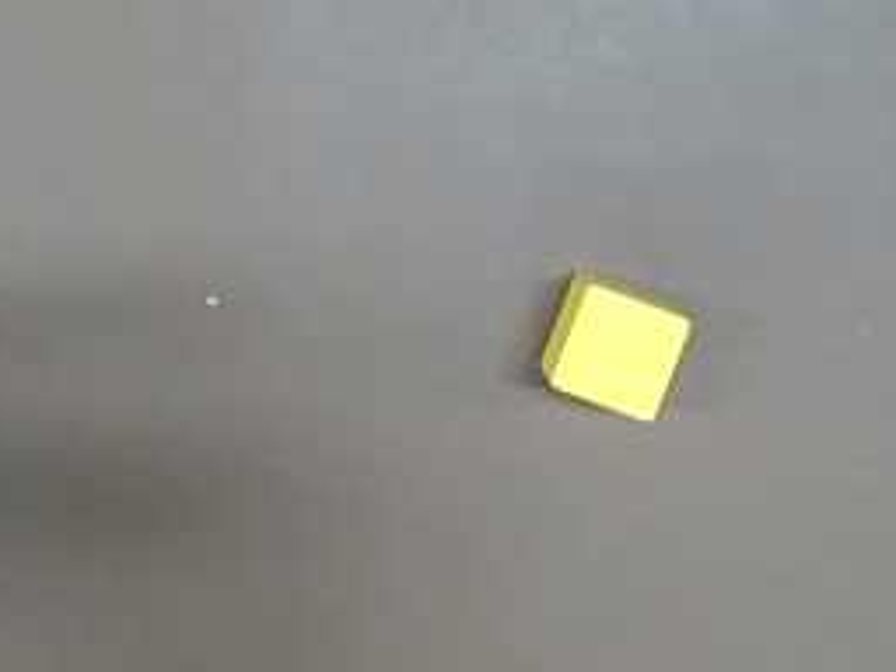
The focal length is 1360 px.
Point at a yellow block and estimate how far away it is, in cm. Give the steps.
Position in the image: (621, 341)
Endpoints: (557, 326), (672, 369)
Apparent size = sqrt((672 - 557)^2 + (369 - 326)^2) = 123 px
Physical size ≈ 5.5 cm
Depth = focal length * physical size / apparent size = 1360 * 5.5 / 123 = 60.8 cm
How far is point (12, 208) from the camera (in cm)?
64.3
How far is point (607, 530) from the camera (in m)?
0.660
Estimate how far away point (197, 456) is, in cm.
65.7
